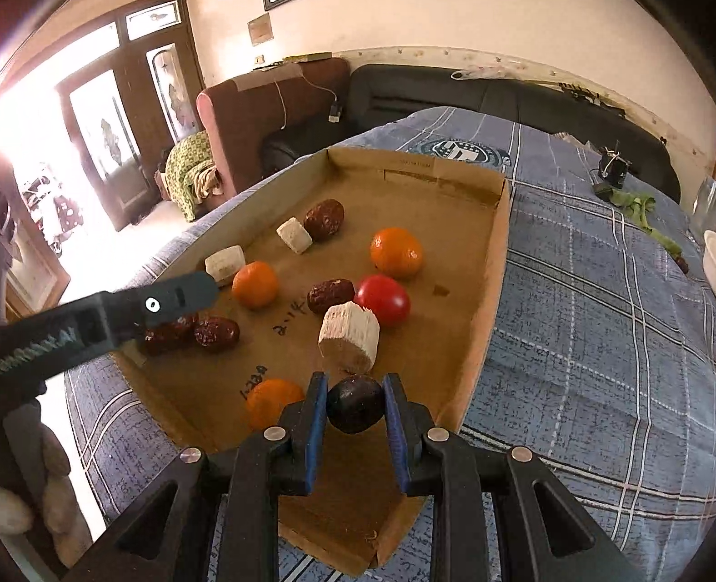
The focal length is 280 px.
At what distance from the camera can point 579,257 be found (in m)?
0.200

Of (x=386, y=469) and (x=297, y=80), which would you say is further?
(x=297, y=80)

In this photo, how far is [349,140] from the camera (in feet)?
1.326

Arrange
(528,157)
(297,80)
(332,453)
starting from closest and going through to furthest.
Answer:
(332,453) → (528,157) → (297,80)

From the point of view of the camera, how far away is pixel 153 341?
5.93 inches

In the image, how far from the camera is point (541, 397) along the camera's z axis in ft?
0.416

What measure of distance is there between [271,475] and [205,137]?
2165 millimetres

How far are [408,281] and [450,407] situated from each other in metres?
0.095

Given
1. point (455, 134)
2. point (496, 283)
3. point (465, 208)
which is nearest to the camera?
point (496, 283)

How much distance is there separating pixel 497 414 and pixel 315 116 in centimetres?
170.3

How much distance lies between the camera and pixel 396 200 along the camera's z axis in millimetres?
263

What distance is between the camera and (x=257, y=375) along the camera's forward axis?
148 millimetres

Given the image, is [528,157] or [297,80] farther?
[297,80]

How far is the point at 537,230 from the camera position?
0.227m

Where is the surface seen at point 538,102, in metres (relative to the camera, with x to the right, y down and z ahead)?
(0.796, -0.848, 0.832)

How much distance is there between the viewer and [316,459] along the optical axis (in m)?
0.071

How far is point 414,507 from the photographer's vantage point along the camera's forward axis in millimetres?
74

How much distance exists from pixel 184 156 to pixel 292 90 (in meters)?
0.955

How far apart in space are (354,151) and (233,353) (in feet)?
0.803

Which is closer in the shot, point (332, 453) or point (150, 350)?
point (332, 453)

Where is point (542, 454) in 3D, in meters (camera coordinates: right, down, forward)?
(0.099, 0.084, 0.105)

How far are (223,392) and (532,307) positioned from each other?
0.210 m

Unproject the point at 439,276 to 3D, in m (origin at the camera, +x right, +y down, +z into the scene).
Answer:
(0.057, -0.011, 0.191)
